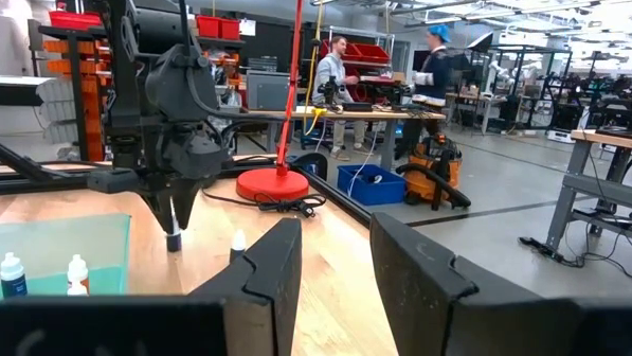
Input: Judged from the camera's view, is the sentence 'the white cap seen at (239, 237) is not on the gripper's left' true or false?
Output: False
Input: Rotate this picture by 180°. Which side is the white cap seen at (239, 237) on relative to the small bottle seen at (13, 280), left or right?
Output: Left
